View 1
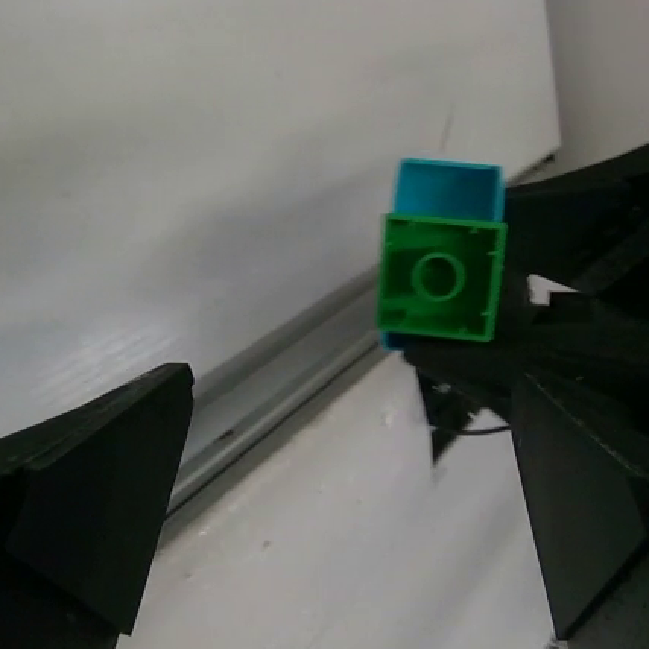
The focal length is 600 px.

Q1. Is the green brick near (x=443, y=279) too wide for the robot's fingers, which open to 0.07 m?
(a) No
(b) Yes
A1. a

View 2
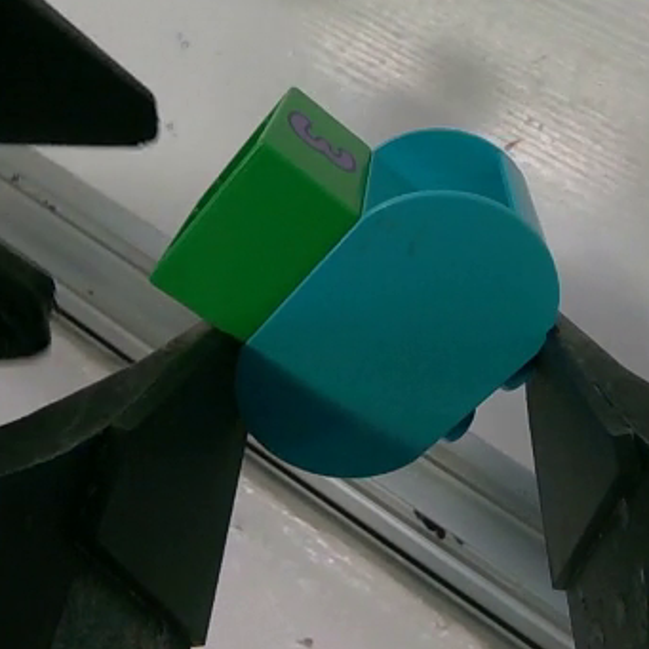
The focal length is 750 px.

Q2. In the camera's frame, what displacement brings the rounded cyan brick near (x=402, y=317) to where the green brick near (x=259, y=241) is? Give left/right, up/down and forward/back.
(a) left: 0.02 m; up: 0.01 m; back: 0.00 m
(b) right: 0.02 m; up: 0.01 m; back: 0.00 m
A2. a

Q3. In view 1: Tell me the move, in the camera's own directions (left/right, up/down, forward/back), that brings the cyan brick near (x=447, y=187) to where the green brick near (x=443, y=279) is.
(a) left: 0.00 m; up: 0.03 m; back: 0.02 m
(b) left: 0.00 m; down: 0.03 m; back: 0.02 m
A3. b

